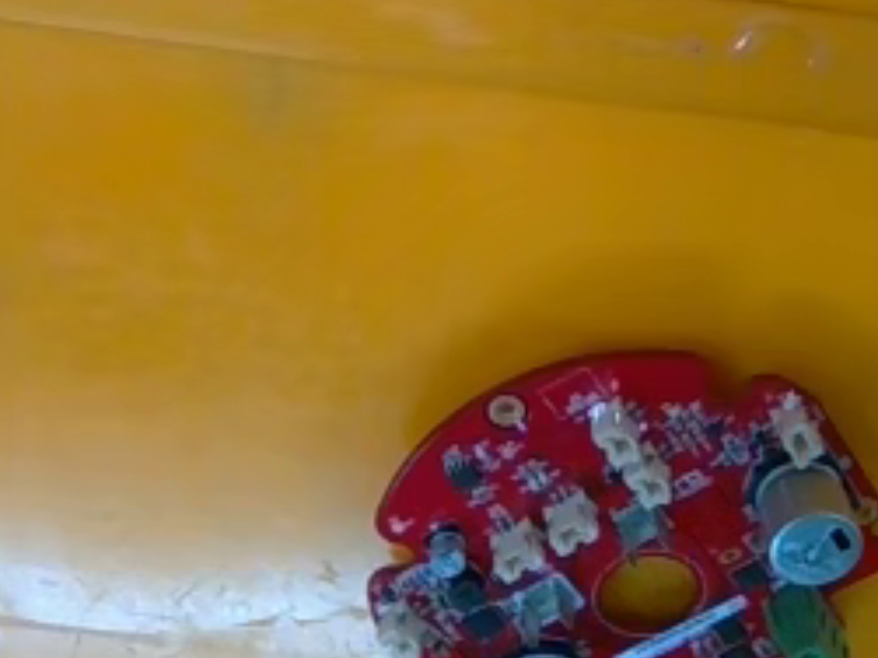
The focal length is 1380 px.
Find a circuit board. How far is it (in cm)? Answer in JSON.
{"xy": [526, 509], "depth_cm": 24.3}
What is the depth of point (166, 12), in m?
0.164
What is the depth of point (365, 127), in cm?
23.4
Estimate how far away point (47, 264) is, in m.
0.242
